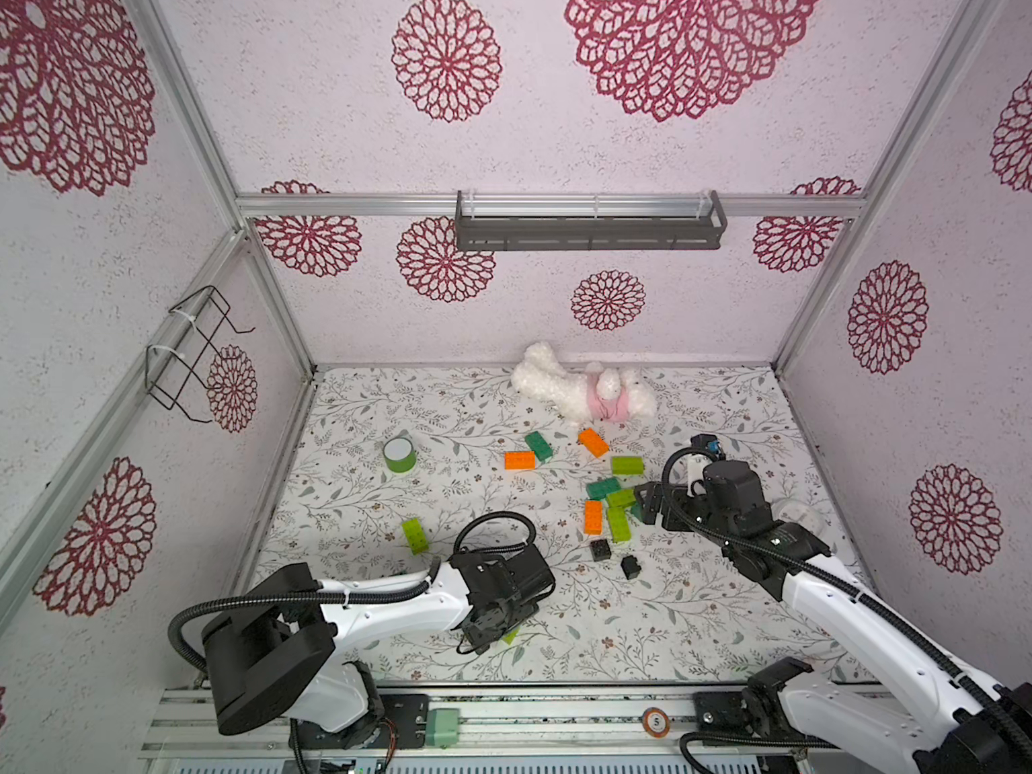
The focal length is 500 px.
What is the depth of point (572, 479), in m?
1.04
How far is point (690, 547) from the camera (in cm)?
94.1
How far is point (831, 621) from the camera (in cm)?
51.6
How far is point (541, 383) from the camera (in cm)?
105.5
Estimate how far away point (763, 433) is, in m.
1.11
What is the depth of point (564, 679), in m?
0.80
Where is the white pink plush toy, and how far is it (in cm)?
(593, 393), 104.7 cm
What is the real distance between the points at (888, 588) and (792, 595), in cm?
55.7
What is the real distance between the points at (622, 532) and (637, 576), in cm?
8.3
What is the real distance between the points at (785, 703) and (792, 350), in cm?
84.2
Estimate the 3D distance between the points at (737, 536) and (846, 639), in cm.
14.4
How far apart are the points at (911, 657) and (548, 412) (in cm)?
78.5
